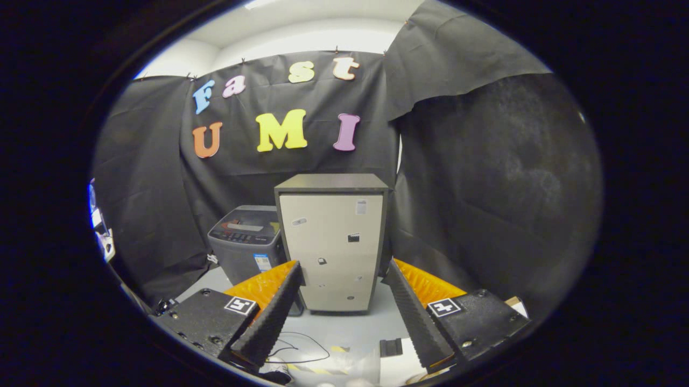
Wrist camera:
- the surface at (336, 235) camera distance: 572 mm
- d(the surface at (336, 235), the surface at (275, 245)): 225 mm
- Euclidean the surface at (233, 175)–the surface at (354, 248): 1058 mm
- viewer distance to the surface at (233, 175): 1058 mm
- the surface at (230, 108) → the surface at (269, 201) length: 903 mm
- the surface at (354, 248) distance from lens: 593 mm
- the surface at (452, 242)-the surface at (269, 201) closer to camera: the surface at (452, 242)
